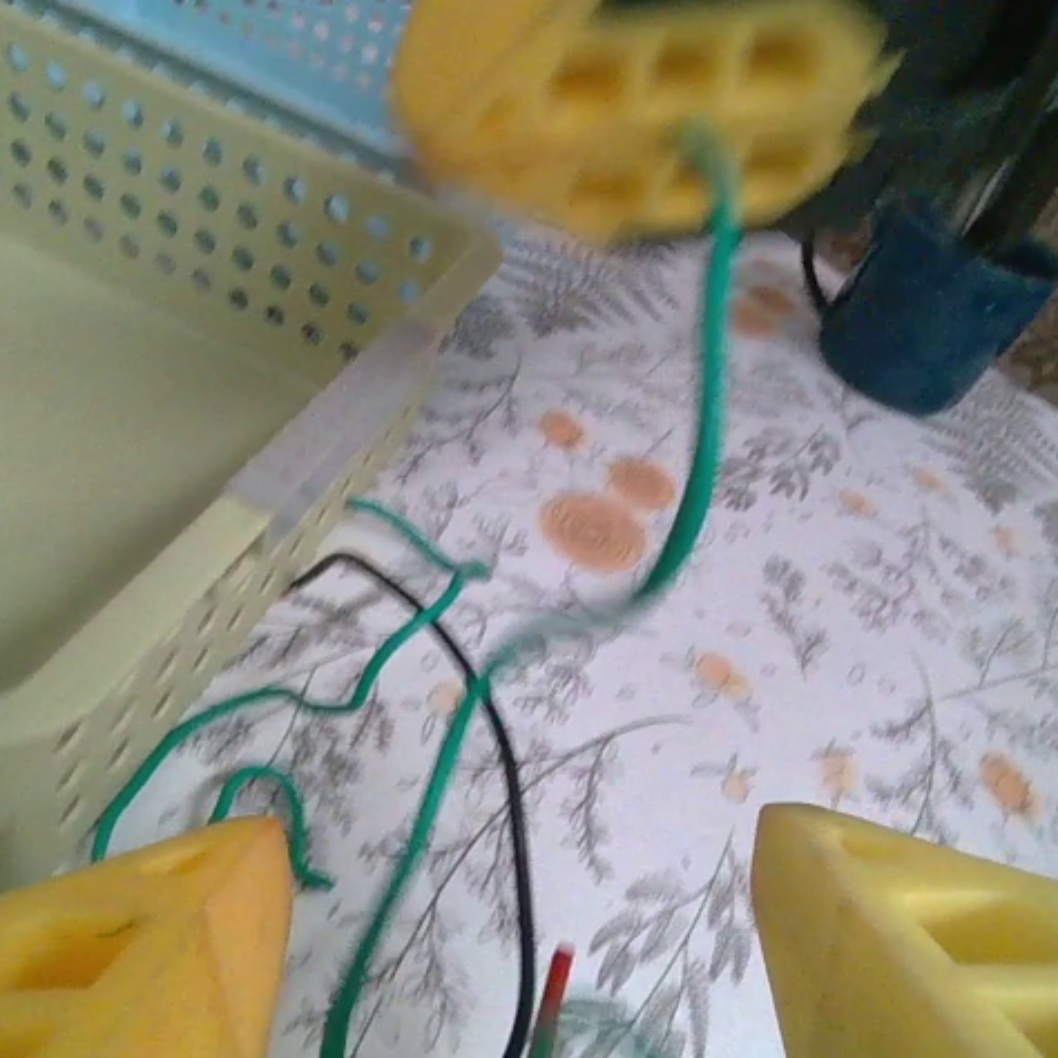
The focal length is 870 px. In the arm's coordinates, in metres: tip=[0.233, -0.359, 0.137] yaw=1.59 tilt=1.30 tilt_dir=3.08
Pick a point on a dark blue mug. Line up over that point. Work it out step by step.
Dark blue mug: at (931, 311)
Spot straight below the gripper: below the image
Offset right in the image: about 0.219 m
Offset up in the image: about 0.327 m
Image right, in the arm's axes = (cos(yaw), sin(yaw)) = (cos(1.59), sin(1.59)) = (-0.019, 1.000)
Image up, in the arm's axes = (-sin(yaw), cos(yaw)) = (-1.000, -0.019)
Move = offset right * image right + offset up * image up = 0.219 * (-0.019, 1.000) + 0.327 * (-1.000, -0.019) = (-0.331, 0.213) m
Target = tip + move = (0.233, -0.359) + (-0.331, 0.213) = (-0.098, -0.146) m
Length of the move = sqrt((-0.331)^2 + 0.213^2) = 0.394 m
Lined up to begin with (within 0.02 m)? 0.394 >= 0.02, so no
